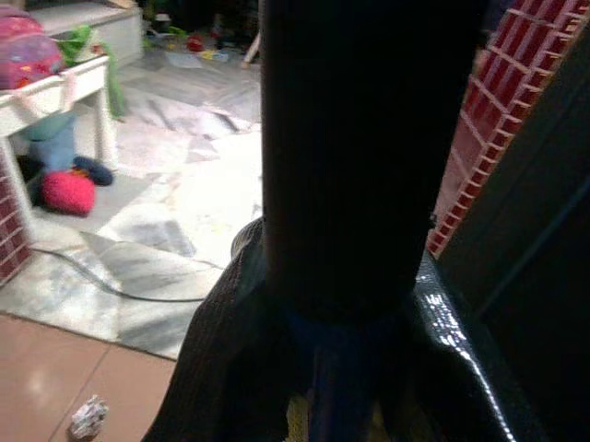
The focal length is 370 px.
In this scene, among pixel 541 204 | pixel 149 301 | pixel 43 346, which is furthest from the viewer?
pixel 149 301

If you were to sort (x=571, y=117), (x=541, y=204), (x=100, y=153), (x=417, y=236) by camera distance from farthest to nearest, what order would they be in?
(x=100, y=153) > (x=541, y=204) > (x=571, y=117) > (x=417, y=236)

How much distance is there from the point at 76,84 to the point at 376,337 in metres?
1.24

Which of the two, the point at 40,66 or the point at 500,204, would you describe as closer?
the point at 500,204

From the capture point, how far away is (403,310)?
6.1 cm

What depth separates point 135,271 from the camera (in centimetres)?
104.2

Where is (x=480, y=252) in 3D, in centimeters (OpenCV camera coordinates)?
(28.6, 5.9, 57.8)

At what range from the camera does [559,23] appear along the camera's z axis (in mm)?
410

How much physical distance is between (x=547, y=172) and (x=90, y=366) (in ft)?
3.07

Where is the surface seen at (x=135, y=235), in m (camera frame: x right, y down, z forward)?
(-0.485, 0.063, 1.144)

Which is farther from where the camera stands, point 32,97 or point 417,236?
point 32,97

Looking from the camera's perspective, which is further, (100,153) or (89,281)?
(100,153)

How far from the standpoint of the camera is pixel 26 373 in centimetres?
79.6

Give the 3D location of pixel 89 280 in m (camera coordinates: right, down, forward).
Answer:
(-0.539, 0.174, 0.989)

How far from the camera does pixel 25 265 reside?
3.211 ft

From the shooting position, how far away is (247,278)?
2.47 inches

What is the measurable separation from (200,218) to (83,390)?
1.988 feet

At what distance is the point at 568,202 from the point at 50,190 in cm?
126.5

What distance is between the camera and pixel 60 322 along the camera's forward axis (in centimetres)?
88.6

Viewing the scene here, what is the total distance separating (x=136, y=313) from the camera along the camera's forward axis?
946 mm

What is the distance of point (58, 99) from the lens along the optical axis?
1006 millimetres

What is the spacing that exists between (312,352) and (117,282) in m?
1.07

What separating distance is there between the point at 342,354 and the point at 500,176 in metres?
0.52
